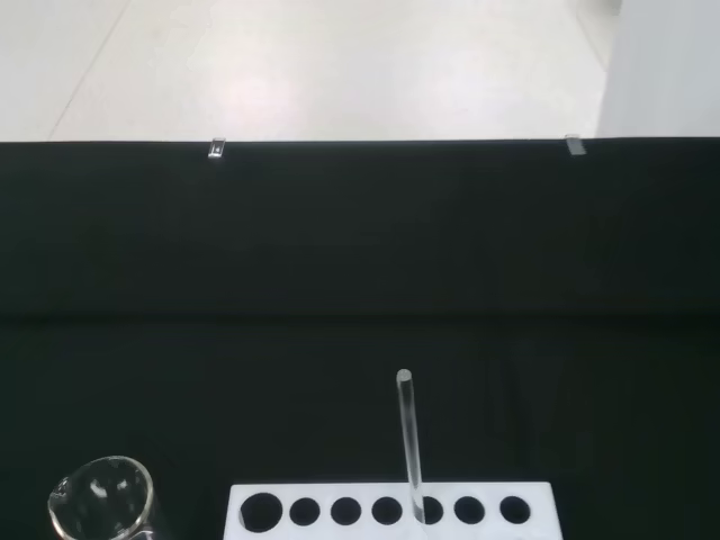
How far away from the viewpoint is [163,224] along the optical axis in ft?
2.748

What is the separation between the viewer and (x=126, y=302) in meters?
0.742

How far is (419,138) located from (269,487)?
73.85 inches

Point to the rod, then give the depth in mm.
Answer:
(411,444), 407 mm

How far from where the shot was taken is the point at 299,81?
2503 mm

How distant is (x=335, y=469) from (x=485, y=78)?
2.165 metres

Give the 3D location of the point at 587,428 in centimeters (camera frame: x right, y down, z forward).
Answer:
(20.3, 14.3, 62.7)

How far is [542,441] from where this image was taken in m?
0.618

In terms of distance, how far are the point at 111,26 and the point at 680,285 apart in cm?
265.2

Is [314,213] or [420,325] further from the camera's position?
[314,213]

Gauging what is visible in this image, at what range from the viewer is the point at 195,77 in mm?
2521

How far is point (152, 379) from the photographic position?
2.191 ft

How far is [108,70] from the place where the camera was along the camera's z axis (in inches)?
100.43

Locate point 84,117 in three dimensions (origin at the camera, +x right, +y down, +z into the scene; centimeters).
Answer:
(-93.6, -51.6, 233.1)

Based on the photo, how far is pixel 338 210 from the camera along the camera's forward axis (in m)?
0.855

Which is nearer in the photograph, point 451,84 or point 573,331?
point 573,331

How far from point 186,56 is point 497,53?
1.189 meters

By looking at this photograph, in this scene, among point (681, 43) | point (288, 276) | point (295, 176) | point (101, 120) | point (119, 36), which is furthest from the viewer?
point (119, 36)
